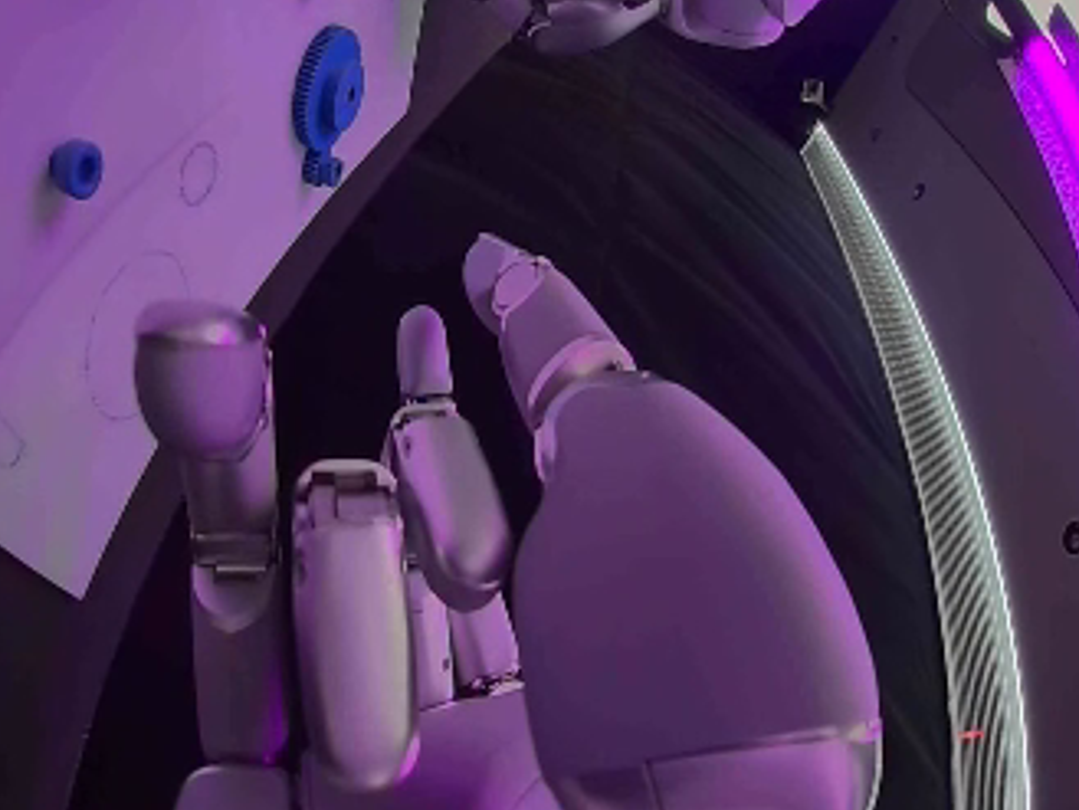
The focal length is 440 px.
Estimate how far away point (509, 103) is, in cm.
116.2
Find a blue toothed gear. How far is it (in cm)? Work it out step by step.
Pixel: (326, 93)
Edges: (327, 27), (327, 185)
Apparent size = 185 - 27 = 158 px
True size ≈ 7.6 cm
Depth = focal length × true size / apparent size = 440 × 7.6 / 158 = 21.2 cm
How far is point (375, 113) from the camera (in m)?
0.302
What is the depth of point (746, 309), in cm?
115.2
